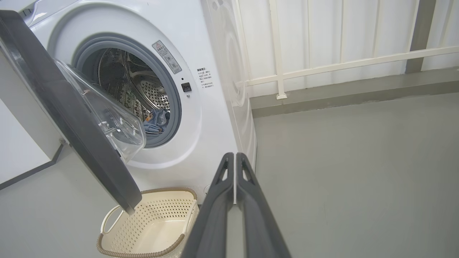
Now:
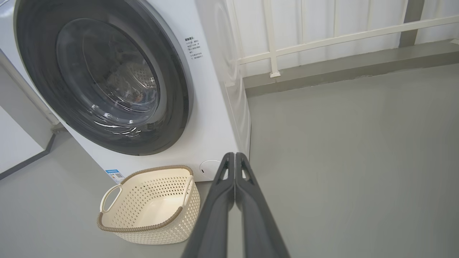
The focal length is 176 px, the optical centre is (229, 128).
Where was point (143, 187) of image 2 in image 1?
[145, 207]
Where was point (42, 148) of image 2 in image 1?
[49, 158]
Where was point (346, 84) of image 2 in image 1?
[352, 108]
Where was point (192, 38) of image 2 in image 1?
[204, 69]
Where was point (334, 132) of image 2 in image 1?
[341, 159]
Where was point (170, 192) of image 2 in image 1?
[173, 214]
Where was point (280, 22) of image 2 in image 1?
[287, 47]
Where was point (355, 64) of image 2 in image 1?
[362, 89]
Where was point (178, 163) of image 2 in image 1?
[181, 185]
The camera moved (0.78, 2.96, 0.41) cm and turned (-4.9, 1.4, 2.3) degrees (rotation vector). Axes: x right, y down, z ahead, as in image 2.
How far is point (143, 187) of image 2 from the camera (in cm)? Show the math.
Same point in image 1: (145, 207)
Lens distortion: small
Corrected for the turn = (145, 207) rotated by (4.9, -1.4, -2.3) degrees = (146, 194)
Parallax in y = 194 - 187 = 7 px, too small to triangulate
Depth: about 63.4 cm
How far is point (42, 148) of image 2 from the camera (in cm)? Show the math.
Same point in image 1: (49, 158)
Lens distortion: too large to triangulate
Depth: about 127.8 cm
